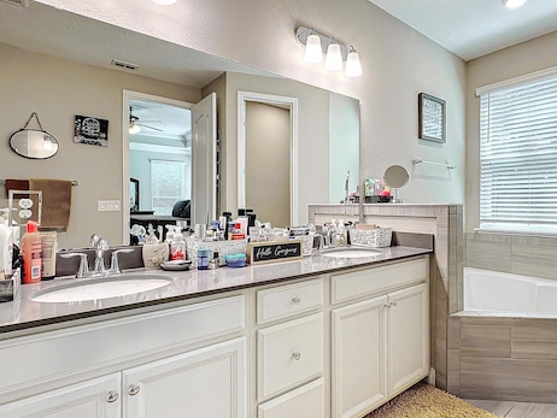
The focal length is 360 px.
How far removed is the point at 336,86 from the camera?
2.40 metres

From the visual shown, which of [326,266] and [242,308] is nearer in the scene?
[242,308]

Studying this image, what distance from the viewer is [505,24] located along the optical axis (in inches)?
107

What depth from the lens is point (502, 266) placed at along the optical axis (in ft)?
9.93

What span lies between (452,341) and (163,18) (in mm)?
2230

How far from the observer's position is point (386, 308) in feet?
5.80

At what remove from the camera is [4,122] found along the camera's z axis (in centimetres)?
140

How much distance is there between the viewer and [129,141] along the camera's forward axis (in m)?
1.66

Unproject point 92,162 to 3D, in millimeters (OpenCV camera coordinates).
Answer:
(-754, -194, 1580)

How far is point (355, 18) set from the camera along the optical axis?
2.49 m

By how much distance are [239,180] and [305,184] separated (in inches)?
18.2

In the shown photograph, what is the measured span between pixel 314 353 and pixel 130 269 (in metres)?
0.85

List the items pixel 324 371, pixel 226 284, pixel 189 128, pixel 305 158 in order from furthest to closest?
1. pixel 305 158
2. pixel 189 128
3. pixel 324 371
4. pixel 226 284

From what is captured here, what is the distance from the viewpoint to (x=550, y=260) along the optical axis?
8.95 feet

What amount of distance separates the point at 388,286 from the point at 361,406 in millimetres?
568

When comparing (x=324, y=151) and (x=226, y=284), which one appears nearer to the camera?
(x=226, y=284)

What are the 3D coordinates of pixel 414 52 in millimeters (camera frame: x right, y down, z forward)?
(1130, -1300, 2896)

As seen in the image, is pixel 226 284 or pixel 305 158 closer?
pixel 226 284

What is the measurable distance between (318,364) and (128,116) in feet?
4.41

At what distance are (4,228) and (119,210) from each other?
1.44 feet

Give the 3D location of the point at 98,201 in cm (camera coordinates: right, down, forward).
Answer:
(-74, -3, 159)

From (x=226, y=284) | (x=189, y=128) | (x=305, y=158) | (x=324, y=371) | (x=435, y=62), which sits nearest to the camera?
(x=226, y=284)

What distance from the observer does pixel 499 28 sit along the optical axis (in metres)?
2.77
